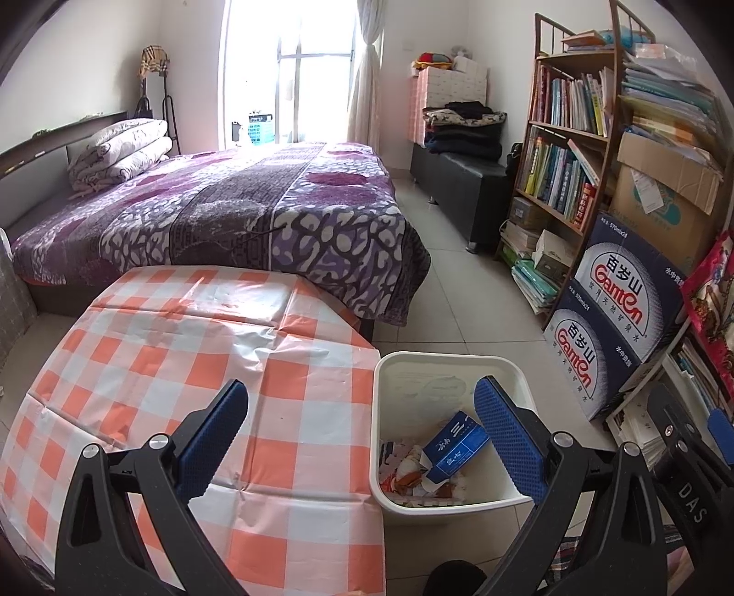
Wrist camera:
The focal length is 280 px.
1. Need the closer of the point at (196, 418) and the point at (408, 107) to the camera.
The point at (196, 418).
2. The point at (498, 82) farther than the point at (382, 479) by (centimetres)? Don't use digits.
Eighty-nine centimetres.
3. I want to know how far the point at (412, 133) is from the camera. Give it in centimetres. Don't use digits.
Two hundred three centimetres.
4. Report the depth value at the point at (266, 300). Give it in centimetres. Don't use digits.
Forty-six centimetres.
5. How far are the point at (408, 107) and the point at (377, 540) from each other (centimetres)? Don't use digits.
Two hundred sixty-two centimetres.
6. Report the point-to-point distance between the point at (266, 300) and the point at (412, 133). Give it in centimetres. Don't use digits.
Two hundred twenty centimetres.
